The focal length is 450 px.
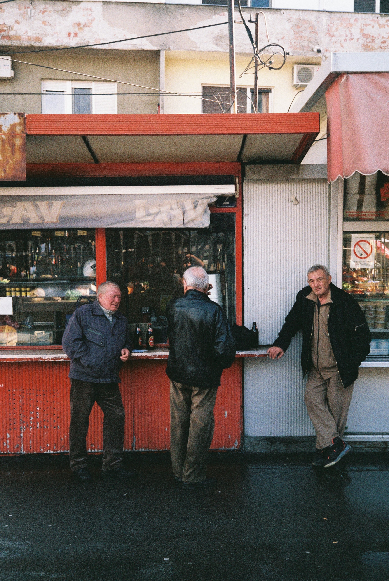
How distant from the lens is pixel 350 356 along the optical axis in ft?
14.1

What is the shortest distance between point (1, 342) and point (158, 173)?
2.53 metres

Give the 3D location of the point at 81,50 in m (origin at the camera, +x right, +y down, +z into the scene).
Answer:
(-2.38, -5.07, 9.55)

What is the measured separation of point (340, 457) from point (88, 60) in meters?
9.41

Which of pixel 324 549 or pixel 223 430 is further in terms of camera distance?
pixel 223 430

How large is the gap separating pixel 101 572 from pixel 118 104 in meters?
9.31

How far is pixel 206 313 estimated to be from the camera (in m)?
3.87

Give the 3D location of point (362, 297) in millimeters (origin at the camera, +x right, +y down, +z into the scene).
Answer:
(1915, 75, 5156)

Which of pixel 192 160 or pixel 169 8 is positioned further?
pixel 169 8

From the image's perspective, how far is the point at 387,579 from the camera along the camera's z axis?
109 inches

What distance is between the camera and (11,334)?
16.5 ft

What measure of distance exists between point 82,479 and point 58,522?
0.73 m

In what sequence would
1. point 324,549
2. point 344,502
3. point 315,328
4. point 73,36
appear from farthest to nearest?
1. point 73,36
2. point 315,328
3. point 344,502
4. point 324,549

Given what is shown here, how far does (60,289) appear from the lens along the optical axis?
198 inches

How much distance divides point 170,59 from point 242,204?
6.72m

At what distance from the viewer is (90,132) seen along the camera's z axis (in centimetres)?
401

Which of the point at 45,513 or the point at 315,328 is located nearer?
the point at 45,513

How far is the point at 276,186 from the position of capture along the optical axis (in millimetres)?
4844

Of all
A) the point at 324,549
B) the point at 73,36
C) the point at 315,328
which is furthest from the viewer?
the point at 73,36

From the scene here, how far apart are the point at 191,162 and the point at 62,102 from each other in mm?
6571

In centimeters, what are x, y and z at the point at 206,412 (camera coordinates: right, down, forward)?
(11, 106, 393)

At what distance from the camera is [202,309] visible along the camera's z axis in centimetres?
388

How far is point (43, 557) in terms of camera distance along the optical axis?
2994 mm
